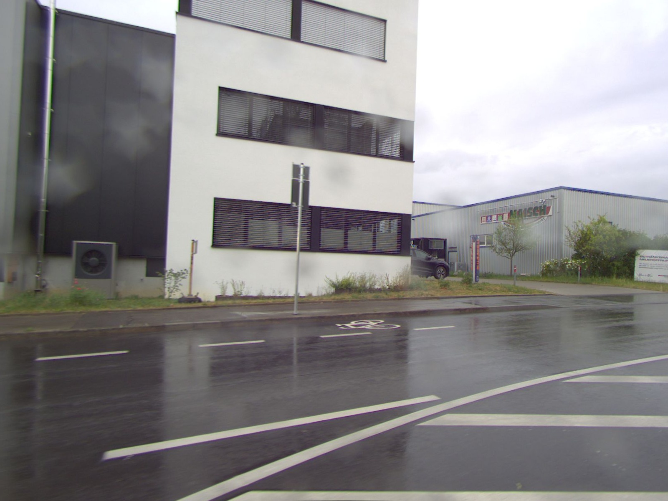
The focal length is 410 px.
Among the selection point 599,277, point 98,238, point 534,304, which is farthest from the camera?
point 599,277

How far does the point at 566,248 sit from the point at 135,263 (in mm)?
26128

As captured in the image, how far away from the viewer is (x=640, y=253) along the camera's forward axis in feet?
75.2

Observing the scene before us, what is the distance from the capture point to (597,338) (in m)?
22.2

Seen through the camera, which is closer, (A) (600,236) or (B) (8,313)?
(B) (8,313)

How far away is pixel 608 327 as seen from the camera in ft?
74.4

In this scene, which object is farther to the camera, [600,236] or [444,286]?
[600,236]

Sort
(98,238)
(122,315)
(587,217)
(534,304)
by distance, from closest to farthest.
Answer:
(122,315), (534,304), (98,238), (587,217)

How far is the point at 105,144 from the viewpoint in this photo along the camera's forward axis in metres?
13.6

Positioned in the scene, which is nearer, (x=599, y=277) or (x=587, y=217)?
(x=599, y=277)

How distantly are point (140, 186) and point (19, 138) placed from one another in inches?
131

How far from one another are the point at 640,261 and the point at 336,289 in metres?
19.9

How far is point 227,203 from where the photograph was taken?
47.8 ft

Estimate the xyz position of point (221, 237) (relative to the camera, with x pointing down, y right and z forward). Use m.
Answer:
(-0.44, -3.94, 14.49)

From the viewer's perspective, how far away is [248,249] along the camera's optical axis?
1457cm

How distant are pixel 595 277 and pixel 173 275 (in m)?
21.4

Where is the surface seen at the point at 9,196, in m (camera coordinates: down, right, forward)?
(-1.43, -8.97, 11.69)

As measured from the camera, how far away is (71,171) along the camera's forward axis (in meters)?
13.3

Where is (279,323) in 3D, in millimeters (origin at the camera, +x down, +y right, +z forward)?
(1450, -1106, 8513)

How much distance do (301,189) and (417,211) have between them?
38914mm

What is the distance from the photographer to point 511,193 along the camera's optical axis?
3141 cm

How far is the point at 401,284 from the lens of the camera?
14249 mm

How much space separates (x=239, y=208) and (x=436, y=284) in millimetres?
7661
